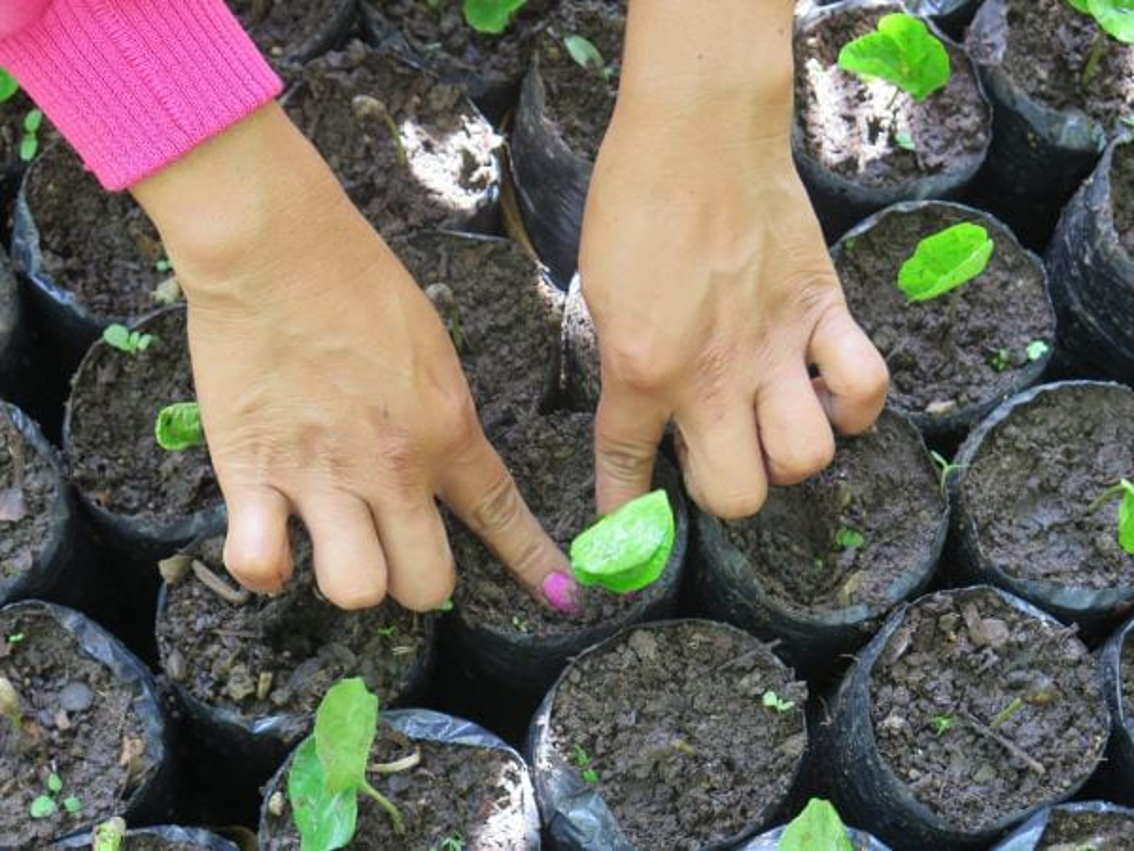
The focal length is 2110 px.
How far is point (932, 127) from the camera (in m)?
0.788
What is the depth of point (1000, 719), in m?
0.649
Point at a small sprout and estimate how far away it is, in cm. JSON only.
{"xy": [900, 55], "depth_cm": 73.8}
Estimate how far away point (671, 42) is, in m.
0.602
